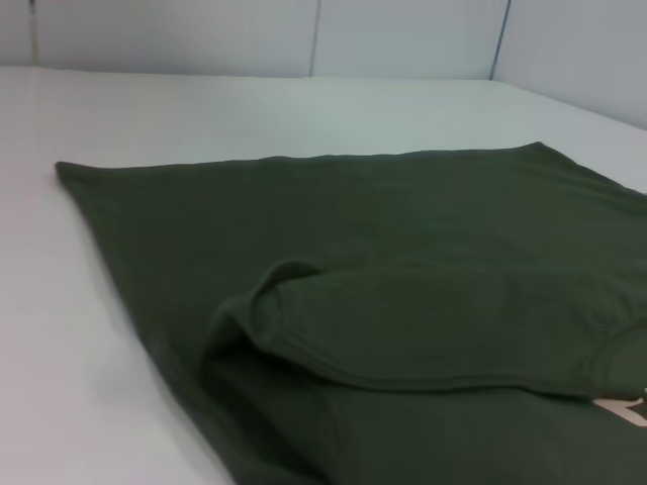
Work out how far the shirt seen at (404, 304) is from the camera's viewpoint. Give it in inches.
13.7 inches
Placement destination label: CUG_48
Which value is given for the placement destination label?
CUG_48
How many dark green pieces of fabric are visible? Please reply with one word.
One
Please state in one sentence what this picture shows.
The picture shows a dark green piece of fabric, partly folded over, lying on a white surface.
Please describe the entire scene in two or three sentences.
A dark green cloth, possibly a garment, is spread across a smooth white surface, with part of it folded over itself. Pale panels separated by thin vertical lines stand behind the surface. A small light-coloured patch is visible near the lower right edge of the view.
